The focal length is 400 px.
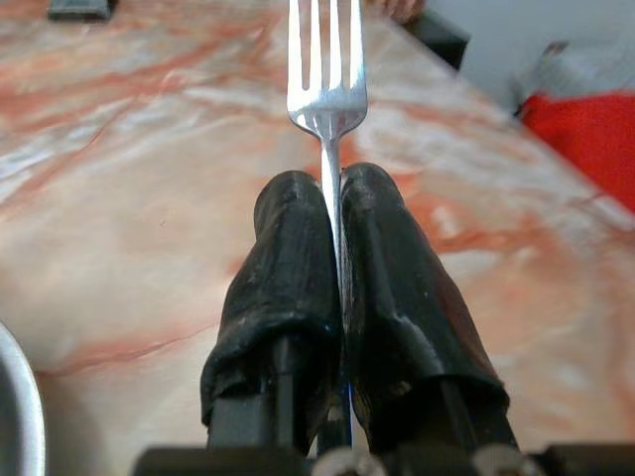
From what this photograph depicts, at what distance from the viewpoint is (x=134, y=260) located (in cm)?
20.6

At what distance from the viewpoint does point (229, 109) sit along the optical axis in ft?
1.079

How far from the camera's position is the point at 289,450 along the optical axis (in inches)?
2.07

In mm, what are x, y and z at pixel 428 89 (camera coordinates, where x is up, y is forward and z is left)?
(140, 385, -110)

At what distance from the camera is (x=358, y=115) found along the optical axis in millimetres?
118

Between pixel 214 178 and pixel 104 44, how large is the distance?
28.7 cm

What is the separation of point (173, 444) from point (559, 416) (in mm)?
150

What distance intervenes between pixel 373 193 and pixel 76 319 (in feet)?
0.520

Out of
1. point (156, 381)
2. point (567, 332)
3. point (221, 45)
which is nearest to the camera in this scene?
point (156, 381)

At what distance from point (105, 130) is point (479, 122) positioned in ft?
0.993

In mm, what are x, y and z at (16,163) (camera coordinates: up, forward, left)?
(47, 264, 197)

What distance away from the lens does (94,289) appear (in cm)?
19.1

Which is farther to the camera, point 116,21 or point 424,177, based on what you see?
point 116,21

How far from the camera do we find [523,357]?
177 mm

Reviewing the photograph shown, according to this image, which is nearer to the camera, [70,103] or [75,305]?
[75,305]

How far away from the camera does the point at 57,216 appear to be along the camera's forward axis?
227 millimetres

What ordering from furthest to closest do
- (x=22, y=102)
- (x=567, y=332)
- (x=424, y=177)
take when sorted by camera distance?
(x=22, y=102), (x=424, y=177), (x=567, y=332)

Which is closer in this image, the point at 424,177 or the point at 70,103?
the point at 424,177

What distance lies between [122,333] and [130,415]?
38 mm

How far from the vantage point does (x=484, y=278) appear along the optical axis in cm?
21.2

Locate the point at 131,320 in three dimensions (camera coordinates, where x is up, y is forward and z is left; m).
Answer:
(-0.039, 0.179, 0.082)

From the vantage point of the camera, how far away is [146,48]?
0.426 metres

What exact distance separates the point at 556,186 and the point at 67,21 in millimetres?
554
